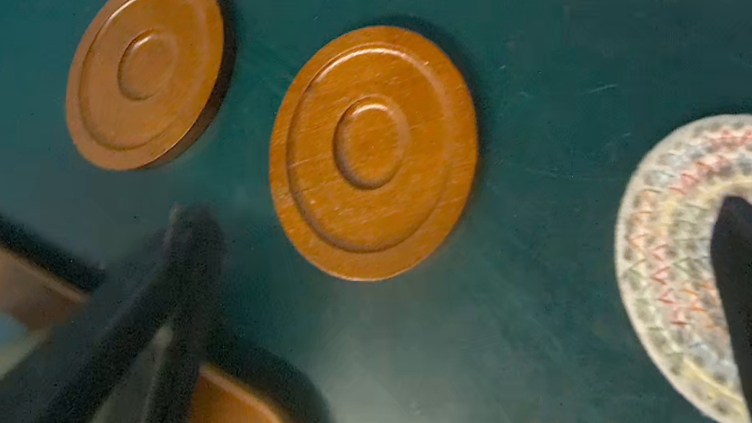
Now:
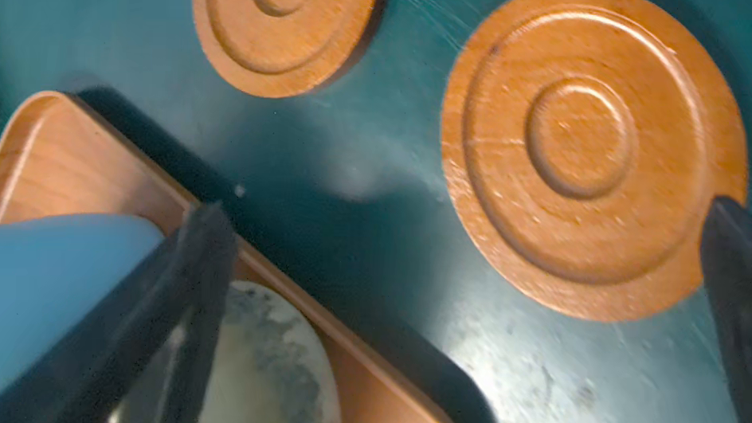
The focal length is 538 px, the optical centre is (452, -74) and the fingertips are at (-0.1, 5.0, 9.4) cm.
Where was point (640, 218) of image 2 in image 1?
[412, 192]
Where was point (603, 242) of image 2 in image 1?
[388, 217]
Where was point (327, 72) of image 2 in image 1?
[181, 135]
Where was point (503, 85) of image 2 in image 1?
[317, 115]
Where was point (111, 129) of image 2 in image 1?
out of view
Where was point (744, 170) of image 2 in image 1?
[475, 137]
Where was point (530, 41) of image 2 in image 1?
[335, 77]
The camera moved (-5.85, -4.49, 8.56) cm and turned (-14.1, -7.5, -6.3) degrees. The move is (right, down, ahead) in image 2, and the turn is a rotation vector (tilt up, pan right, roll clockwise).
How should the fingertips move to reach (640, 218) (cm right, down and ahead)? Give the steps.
Same point in image 1: (412, 192)
Lens distortion: small
Corrected for the turn = (412, 192) rotated by (14.1, 7.5, 6.3) degrees = (464, 40)
Parallax in y = 40 - 218 = -178 px
Pixels from centre = 40 - (-74) = 114 px
Depth = (focal length * move down - pixels from centre * move ahead) / parallax = (538 * (-4.49) - 114 * 8.56) / (-178) = (-2415.62 - 975.84) / (-178) = -3391.46 / (-178) = 19.1 cm
Right of the camera ≈ 6.7 cm
Down from the camera ≈ 9.8 cm
From the fingertips = (right, down, depth) - fingertips = (6.7, 9.8, 19.1) - (-0.1, 5.0, 9.4) = (6.8, 4.8, 9.7) cm
If I closed now, would that point be between the fingertips? no
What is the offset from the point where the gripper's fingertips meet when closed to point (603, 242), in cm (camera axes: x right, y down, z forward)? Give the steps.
Same point in image 1: (388, 217)
Lens distortion: small
Corrected for the turn = (388, 217) rotated by (14.1, 7.5, 6.3) degrees = (440, 57)
Parallax in y = 57 - 242 = -185 px
Pixels from centre = 57 - (-74) = 131 px
Depth = (focal length * move down - pixels from centre * move ahead) / parallax = (538 * (-4.49) - 131 * 8.56) / (-185) = (-2415.62 - 1121.36) / (-185) = -3536.98 / (-185) = 19.1 cm
Right of the camera ≈ 5.4 cm
Down from the camera ≈ 10.6 cm
From the fingertips = (right, down, depth) - fingertips = (5.4, 10.6, 19.1) - (-0.1, 5.0, 9.4) = (5.5, 5.6, 9.7) cm
If I closed now, would that point be between the fingertips? no
